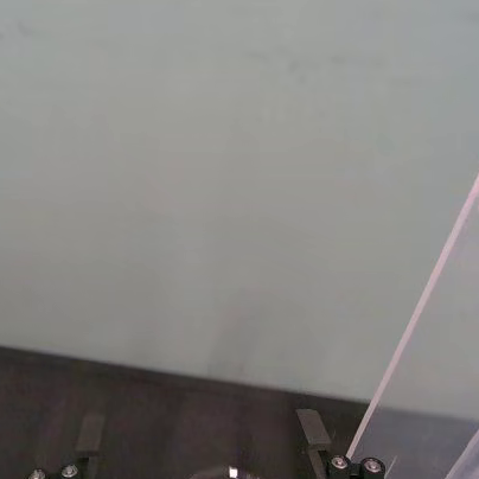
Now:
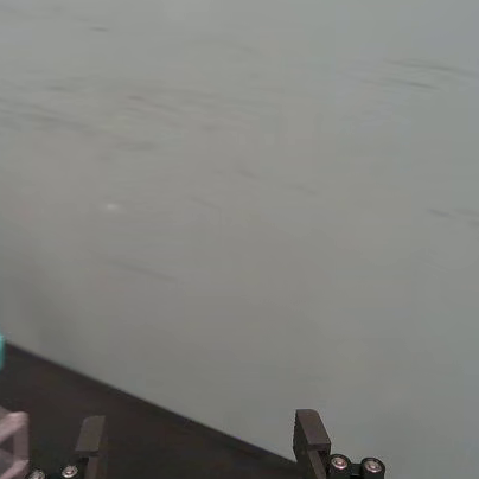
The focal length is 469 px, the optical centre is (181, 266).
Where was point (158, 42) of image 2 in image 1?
out of view
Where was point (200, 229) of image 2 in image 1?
[44, 114]
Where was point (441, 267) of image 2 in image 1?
[315, 126]
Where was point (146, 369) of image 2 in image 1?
[19, 290]
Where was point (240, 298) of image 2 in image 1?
[105, 192]
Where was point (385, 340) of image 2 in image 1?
[266, 217]
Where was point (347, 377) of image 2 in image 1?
[233, 263]
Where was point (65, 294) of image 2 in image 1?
out of view
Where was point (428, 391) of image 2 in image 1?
[314, 265]
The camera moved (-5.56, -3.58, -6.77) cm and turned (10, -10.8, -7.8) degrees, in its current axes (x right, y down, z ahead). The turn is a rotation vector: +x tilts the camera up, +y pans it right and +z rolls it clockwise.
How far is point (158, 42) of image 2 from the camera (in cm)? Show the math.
Match in image 1: out of view, so can't triangulate
Depth ~ 52.6 cm
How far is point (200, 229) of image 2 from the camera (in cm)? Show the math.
Match in image 1: (44, 114)
Lens distortion: small
Corrected for the turn = (44, 114) rotated by (-10, 10.8, 7.8) degrees = (154, 194)
Parallax in x = 154 - 200 = -46 px
Pixels from centre = 154 - 181 = -27 px
Depth = (focal length * move right - pixels from centre * move ahead) / parallax = (469 * (-5.56) - (-27) * (-6.77)) / (-46) = (-2607.64 - 182.79) / (-46) = -2790.43 / (-46) = 60.7 cm
